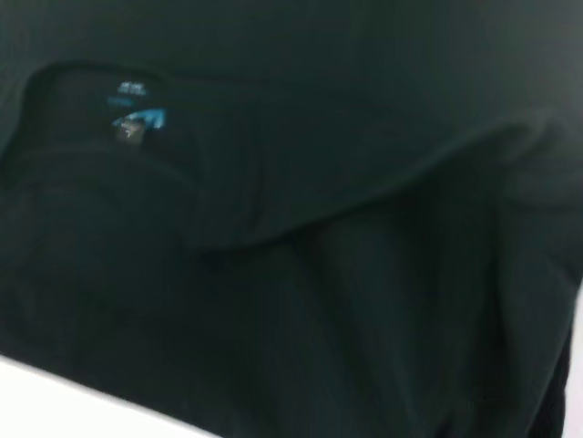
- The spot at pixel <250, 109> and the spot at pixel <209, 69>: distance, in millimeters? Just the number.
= 44
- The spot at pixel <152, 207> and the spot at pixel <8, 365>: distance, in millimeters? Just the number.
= 114
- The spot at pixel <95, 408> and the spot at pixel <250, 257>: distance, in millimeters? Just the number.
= 107
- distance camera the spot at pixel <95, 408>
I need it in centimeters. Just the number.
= 27.6
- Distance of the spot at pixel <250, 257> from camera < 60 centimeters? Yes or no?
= Yes
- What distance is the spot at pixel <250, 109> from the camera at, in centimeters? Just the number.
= 31.9
